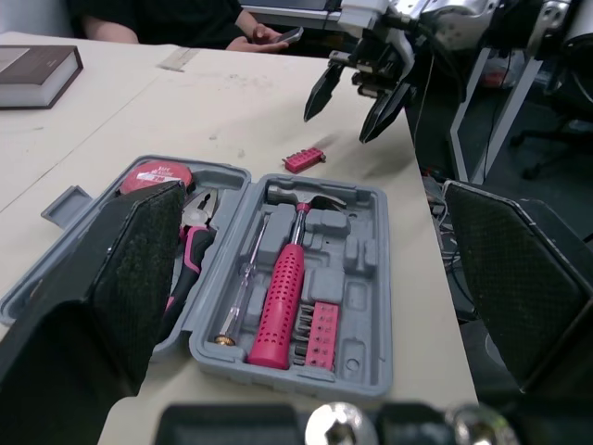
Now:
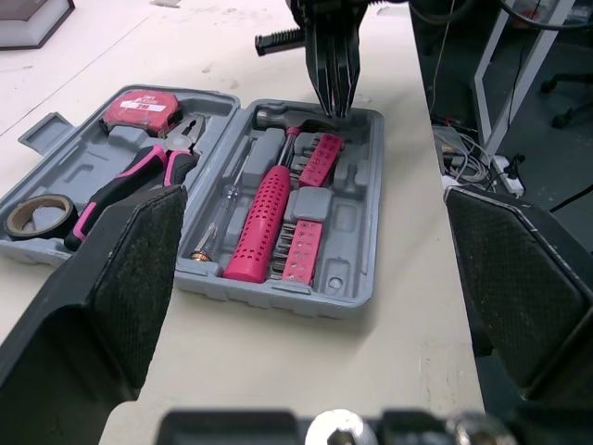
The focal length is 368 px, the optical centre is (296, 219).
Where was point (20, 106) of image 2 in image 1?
[32, 169]
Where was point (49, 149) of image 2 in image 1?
[70, 223]
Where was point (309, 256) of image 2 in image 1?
[329, 340]
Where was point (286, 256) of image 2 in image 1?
[307, 339]
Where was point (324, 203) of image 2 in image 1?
[339, 284]
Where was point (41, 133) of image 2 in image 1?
[62, 207]
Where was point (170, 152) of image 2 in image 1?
[188, 228]
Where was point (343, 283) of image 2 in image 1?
[360, 365]
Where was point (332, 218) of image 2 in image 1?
[345, 297]
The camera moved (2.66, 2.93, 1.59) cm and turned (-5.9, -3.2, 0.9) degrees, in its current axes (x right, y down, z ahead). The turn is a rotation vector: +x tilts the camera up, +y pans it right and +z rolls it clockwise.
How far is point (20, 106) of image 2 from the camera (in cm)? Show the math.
In image 1: (32, 169)
Lens distortion: small
Without the rotation = (32, 169) rotated by (5.9, 3.2, -0.9) degrees = (56, 136)
Disparity in x = 56 − 20 = 36 px
Pixels from centre = 56 − 296 = -240 px
Depth = (focal length × move right − pixels from centre × move ahead) / disparity = (368 × 2.66 − (-240) × 1.59) / 36 = (978.88 − (-381.6)) / 36 = 1360.48 / 36 = 37.8 cm
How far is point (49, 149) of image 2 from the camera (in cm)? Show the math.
In image 1: (70, 223)
Lens distortion: small
Without the rotation = (70, 223) rotated by (5.9, 3.2, -0.9) degrees = (96, 189)
Disparity in x = 96 − 49 = 47 px
Pixels from centre = 96 − 296 = -200 px
Depth = (focal length × move right − pixels from centre × move ahead) / disparity = (368 × 2.66 − (-200) × 1.59) / 47 = (978.88 − (-318)) / 47 = 1296.88 / 47 = 27.6 cm
